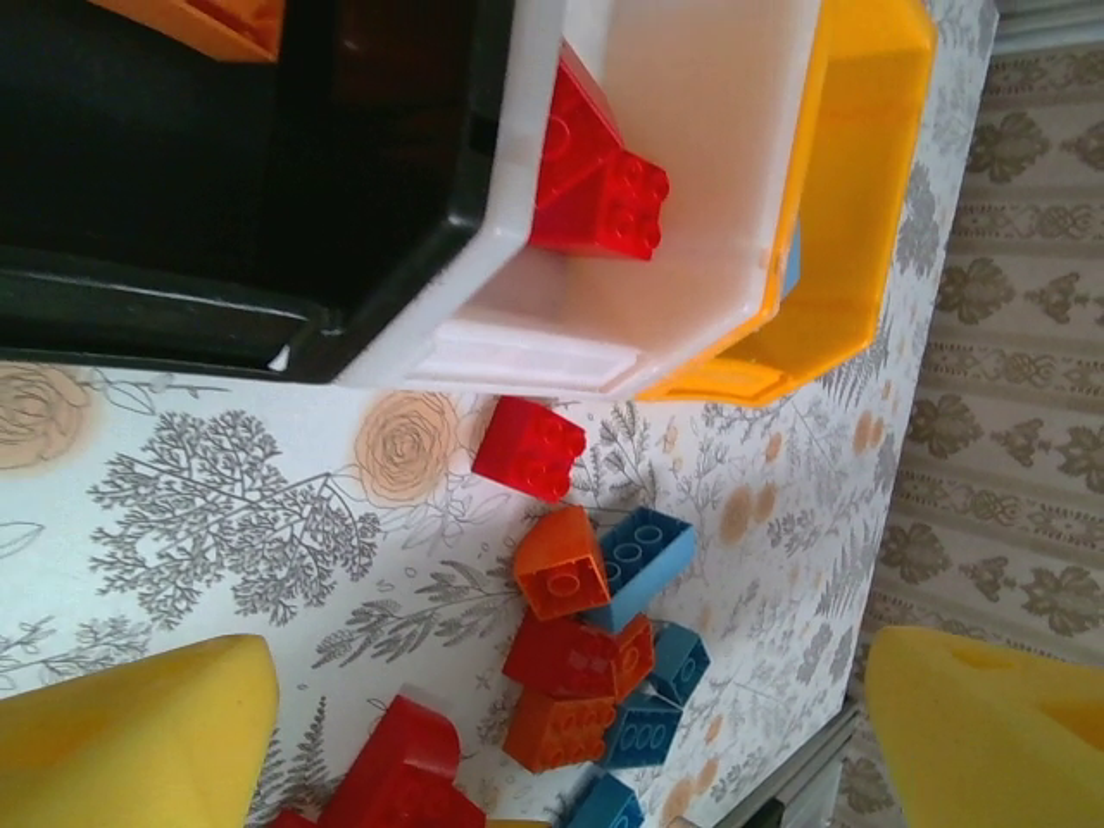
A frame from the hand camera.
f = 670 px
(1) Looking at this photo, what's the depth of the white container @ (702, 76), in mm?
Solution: Estimated at 228 millimeters.
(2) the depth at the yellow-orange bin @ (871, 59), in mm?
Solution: 295 millimeters or so.
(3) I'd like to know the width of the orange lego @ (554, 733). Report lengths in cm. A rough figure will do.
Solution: Close to 3 centimeters.
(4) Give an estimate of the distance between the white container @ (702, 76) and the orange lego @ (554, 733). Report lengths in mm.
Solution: Somewhere around 265 millimeters.
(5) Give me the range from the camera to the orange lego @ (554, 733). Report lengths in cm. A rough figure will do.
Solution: It's roughly 29 centimeters from the lens.
